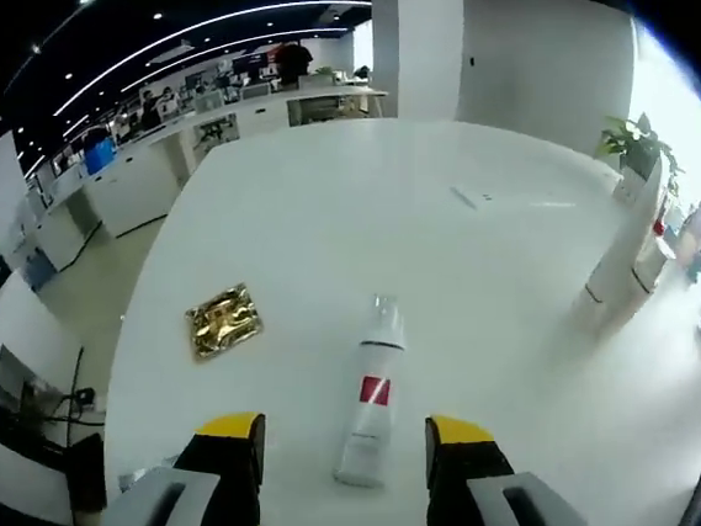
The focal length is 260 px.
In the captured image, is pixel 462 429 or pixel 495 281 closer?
pixel 462 429

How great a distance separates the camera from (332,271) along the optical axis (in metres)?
0.236

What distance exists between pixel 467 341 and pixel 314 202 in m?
0.248

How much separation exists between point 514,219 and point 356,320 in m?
0.267

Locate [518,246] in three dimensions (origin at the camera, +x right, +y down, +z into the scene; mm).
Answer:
(195, -25, 260)

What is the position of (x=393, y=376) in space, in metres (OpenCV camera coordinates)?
(0.024, 0.063, 0.134)

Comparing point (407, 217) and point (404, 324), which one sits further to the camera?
point (407, 217)

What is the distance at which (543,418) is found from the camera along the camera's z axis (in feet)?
0.400

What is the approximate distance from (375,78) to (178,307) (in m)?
2.912

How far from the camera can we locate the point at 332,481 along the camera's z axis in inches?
4.32

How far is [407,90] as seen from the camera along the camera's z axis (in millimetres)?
1995

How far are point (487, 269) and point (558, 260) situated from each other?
0.120 metres

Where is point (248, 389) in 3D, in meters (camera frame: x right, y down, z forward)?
(-0.071, 0.086, 0.154)

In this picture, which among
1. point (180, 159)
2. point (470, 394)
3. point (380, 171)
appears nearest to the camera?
point (470, 394)

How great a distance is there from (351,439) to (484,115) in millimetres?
3326

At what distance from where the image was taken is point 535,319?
18.6 cm

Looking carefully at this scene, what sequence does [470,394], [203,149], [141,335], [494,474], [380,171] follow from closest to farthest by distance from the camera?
[494,474]
[470,394]
[141,335]
[380,171]
[203,149]

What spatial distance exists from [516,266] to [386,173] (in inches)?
9.75

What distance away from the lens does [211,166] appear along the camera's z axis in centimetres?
52.1

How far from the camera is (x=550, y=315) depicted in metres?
0.187

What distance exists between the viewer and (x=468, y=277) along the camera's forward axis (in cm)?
22.5

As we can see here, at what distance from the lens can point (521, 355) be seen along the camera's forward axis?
0.162 meters

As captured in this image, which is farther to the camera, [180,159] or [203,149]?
[203,149]
